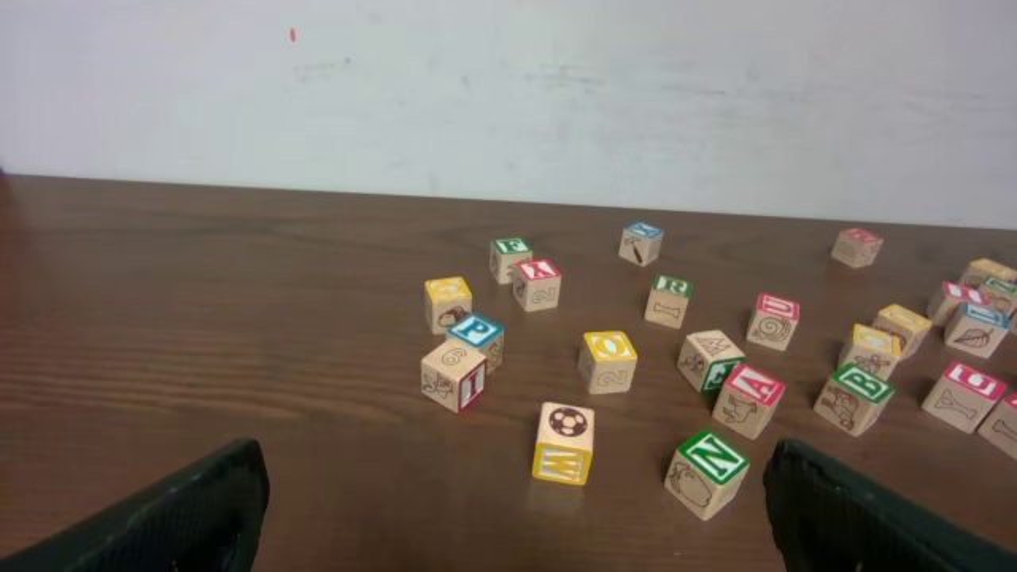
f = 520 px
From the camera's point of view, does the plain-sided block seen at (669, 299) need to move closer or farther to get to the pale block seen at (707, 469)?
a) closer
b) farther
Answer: a
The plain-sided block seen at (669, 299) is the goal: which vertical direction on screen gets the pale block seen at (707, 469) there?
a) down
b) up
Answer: b
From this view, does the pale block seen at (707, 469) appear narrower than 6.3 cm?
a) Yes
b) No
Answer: a
